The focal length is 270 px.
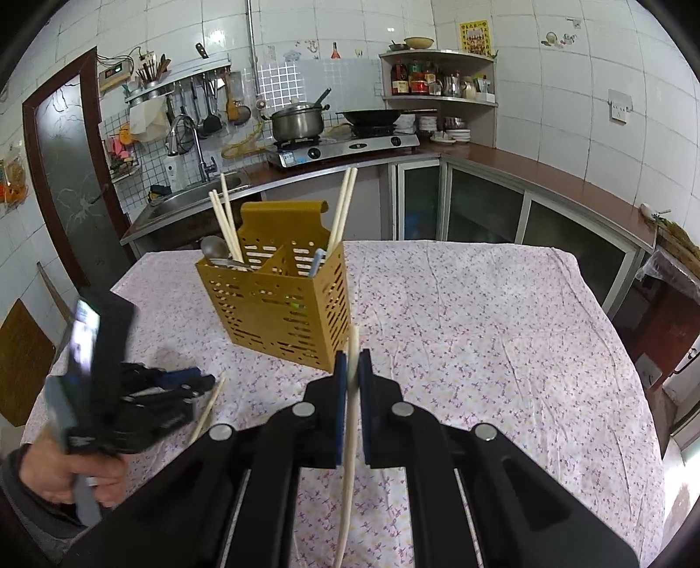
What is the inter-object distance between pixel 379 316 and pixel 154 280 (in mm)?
501

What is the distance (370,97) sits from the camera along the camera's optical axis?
1.463 m

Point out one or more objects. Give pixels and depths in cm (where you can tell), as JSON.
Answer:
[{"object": "counter", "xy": [481, 331], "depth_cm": 32.0}, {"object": "blue-grey handle", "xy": [317, 261]}, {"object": "metal spoon", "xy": [215, 247], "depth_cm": 29.2}]

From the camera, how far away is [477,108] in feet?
4.541

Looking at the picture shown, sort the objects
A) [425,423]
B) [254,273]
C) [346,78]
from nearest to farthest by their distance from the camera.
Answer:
[425,423]
[254,273]
[346,78]

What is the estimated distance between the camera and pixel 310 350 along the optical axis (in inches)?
11.35

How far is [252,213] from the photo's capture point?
0.295 metres

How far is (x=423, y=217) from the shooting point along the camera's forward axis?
1441mm

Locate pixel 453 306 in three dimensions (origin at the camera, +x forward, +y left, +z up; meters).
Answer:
(0.361, -0.145, -0.028)

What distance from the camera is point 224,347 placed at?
336 millimetres

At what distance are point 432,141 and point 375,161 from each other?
724 mm

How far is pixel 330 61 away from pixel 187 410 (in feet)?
5.926

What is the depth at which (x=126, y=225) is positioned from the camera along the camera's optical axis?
117.3cm

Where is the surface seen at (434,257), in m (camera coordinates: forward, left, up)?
(0.458, -0.147, 0.053)

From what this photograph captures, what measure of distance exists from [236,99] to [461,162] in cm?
122.3

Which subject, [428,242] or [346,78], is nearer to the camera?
[428,242]

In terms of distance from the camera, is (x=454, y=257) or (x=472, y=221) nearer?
(x=454, y=257)

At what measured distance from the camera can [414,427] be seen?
0.071 metres
